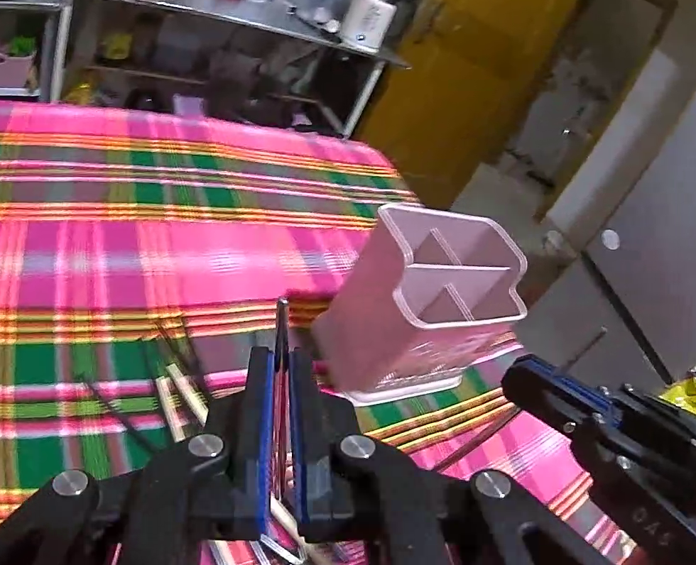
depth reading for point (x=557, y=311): 1251 millimeters
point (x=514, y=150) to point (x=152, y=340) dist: 3807 millimeters
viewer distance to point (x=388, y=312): 322 millimeters
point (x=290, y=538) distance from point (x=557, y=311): 1209 millimeters
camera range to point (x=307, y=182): 585 millimeters
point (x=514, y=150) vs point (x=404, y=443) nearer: point (x=404, y=443)
